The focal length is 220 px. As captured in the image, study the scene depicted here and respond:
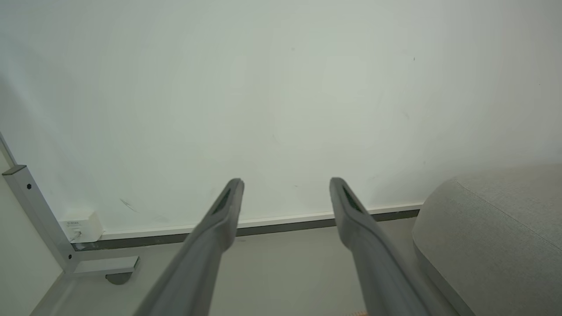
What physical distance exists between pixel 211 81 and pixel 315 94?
0.920 feet

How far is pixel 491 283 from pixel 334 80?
1.906ft

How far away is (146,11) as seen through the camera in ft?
1.495

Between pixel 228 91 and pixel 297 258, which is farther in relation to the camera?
pixel 297 258

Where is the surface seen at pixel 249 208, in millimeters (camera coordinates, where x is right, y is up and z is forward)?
(-113, -140, 733)

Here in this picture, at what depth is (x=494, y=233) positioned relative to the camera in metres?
0.413

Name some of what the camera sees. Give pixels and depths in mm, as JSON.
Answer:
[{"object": "seat", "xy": [491, 228], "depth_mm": 420}]

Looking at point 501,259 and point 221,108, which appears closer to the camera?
point 501,259

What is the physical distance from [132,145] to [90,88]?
16.5 centimetres

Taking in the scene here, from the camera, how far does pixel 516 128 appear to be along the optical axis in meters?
0.768

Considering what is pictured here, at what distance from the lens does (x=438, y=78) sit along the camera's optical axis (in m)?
0.633

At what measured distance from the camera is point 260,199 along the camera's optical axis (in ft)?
2.372

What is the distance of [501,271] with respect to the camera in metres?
0.388

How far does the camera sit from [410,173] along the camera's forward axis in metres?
0.781

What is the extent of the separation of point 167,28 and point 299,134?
0.420m

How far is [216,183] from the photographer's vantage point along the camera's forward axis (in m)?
0.669

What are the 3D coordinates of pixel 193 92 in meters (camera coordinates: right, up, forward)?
(-0.228, 0.195, 0.545)
